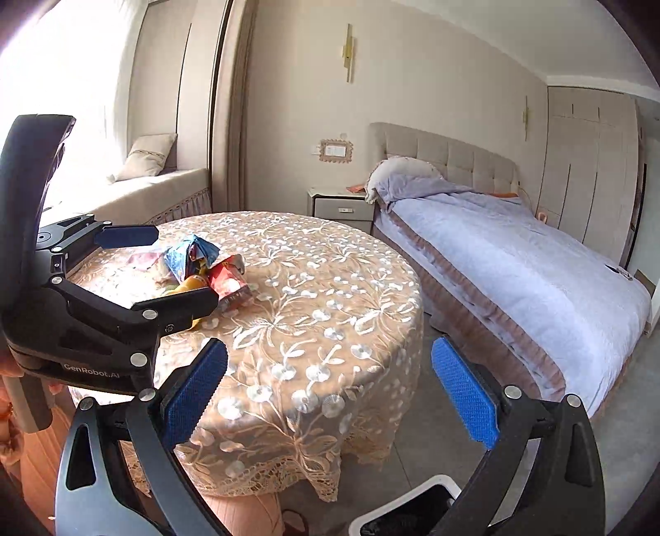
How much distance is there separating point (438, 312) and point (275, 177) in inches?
63.16

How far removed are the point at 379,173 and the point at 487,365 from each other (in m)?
1.451

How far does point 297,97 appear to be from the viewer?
1.686m

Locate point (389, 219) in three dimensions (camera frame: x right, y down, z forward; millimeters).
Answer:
(403, -339, 1644)

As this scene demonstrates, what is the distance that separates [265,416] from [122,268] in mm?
458

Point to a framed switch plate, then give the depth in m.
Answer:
(336,151), 1.959 m

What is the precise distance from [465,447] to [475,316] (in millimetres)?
499

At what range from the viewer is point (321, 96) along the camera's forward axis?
171.5 centimetres

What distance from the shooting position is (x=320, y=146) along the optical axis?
6.284 ft

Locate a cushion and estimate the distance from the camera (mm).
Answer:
(147, 154), 1203 mm

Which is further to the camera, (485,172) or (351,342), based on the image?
(485,172)

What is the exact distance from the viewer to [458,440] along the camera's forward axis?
0.612 meters

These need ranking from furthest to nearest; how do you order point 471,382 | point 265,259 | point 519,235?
1. point 519,235
2. point 265,259
3. point 471,382

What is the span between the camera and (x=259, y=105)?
5.442 ft

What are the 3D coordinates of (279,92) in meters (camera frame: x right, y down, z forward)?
(-0.398, -1.425, 1.639)

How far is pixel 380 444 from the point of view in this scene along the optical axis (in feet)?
1.190

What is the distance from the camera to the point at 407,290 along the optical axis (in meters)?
0.418

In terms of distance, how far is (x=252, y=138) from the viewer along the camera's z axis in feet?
5.834

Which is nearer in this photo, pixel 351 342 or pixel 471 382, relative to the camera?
pixel 471 382
